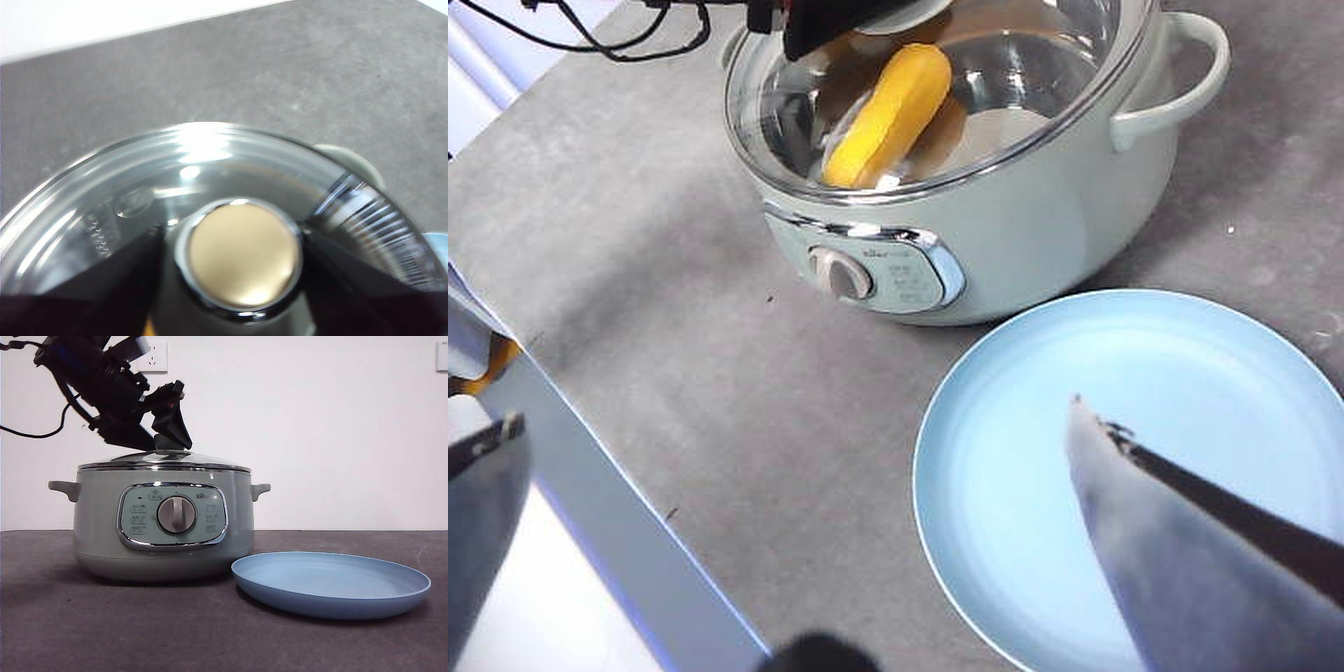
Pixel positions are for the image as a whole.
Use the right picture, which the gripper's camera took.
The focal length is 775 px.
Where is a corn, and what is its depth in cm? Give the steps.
Pixel: (886, 116)
Opposite edges: (865, 105), (916, 137)
Apparent span = sqrt((916 - 865)**2 + (137 - 105)**2) = 60 px
Actual span ~ 3.8 cm
Depth = focal length * actual span / apparent span = 775 * 3.8 / 60 = 49.1 cm
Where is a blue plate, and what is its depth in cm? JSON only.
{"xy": [1034, 469], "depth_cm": 40.2}
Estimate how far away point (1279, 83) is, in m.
0.476
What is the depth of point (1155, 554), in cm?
10.7
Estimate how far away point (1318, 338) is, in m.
0.386
